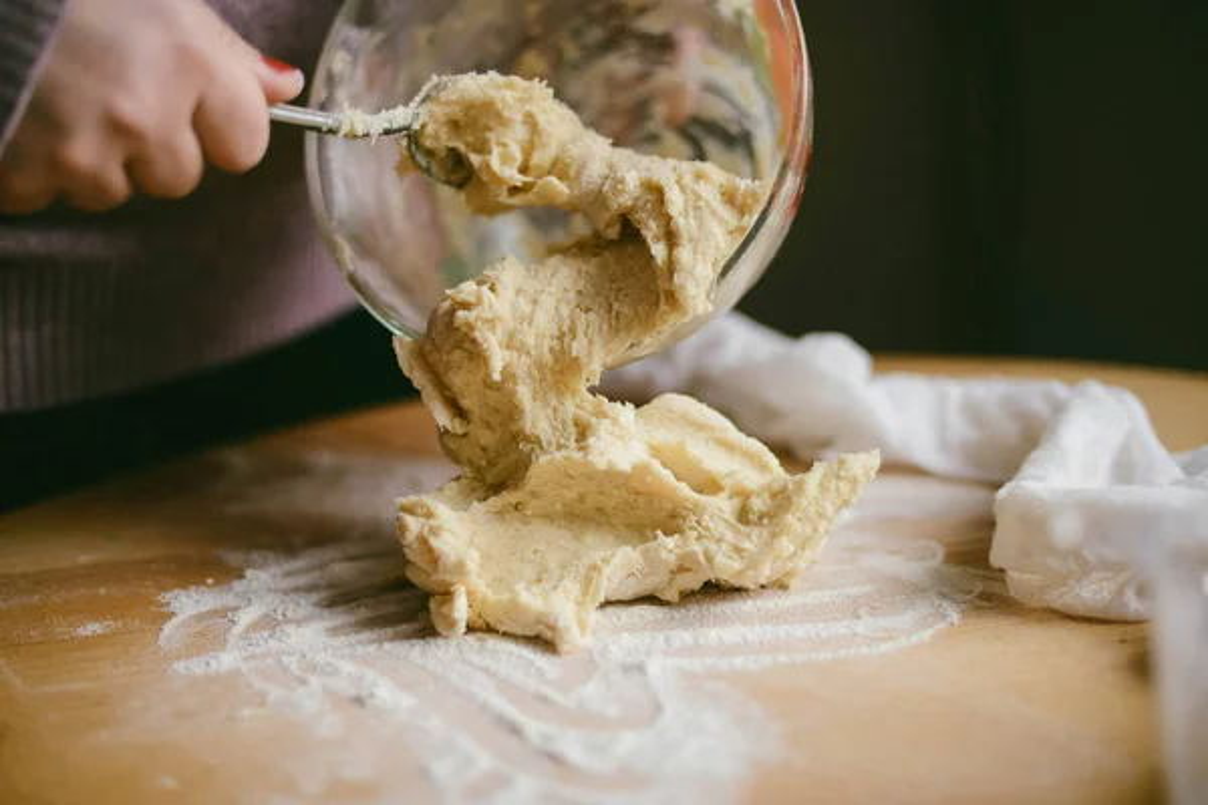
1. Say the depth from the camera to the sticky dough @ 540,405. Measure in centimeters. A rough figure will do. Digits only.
88
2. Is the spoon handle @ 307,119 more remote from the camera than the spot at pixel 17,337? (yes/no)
No.
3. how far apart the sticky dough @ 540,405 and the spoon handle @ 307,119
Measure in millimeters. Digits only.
162
